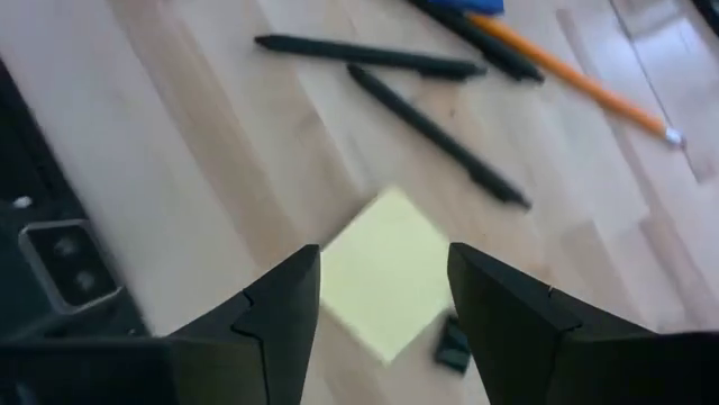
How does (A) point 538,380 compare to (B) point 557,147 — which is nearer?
(A) point 538,380

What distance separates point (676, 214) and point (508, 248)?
131mm

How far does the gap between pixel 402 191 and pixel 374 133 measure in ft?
0.13

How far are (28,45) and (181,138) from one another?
97 mm

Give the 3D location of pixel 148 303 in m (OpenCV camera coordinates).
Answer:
(-0.117, 0.057, 0.204)

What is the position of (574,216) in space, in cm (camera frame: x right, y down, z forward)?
(14.5, 1.0, 24.4)

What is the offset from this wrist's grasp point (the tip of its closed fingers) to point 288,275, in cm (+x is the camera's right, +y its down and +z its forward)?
(-2.6, -0.2, -2.8)

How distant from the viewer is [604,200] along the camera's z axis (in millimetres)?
248

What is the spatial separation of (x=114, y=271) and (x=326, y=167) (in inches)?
5.02

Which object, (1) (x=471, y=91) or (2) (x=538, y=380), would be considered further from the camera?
(1) (x=471, y=91)

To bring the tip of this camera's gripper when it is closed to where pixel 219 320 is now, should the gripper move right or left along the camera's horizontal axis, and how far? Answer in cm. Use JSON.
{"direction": "left", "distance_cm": 3.4}

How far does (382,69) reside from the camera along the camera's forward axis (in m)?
0.23

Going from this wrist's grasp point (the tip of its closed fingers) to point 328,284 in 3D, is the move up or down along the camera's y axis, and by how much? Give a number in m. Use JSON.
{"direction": "down", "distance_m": 0.029}

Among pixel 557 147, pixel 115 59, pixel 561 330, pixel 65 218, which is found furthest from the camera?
pixel 557 147

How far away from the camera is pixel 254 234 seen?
0.698 feet

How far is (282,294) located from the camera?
0.238 feet

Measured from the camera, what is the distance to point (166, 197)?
20.7 centimetres

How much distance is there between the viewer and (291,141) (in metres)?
0.22

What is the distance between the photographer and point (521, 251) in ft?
0.78

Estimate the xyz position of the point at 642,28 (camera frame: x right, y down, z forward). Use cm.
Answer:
(20.3, -12.3, 25.8)

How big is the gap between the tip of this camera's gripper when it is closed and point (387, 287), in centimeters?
10.8

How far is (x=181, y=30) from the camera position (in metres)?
0.21

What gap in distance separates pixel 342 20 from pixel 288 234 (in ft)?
0.45

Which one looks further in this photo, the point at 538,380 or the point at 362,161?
the point at 362,161

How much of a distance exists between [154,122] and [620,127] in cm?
30.3

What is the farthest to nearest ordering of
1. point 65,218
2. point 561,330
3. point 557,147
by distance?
point 557,147
point 65,218
point 561,330

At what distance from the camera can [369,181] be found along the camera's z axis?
0.22 meters
